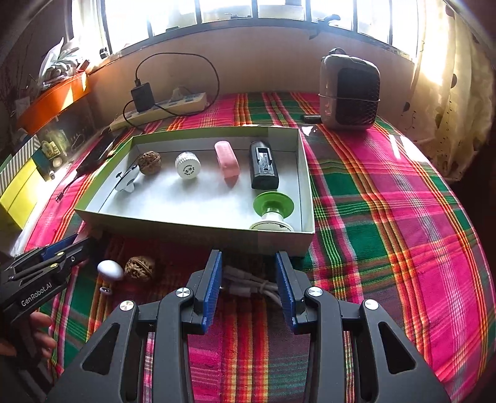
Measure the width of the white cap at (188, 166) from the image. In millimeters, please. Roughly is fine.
27 mm
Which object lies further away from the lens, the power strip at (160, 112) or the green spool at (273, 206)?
the power strip
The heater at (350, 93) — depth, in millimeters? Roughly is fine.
221 mm
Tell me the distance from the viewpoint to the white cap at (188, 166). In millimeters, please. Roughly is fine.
198 mm
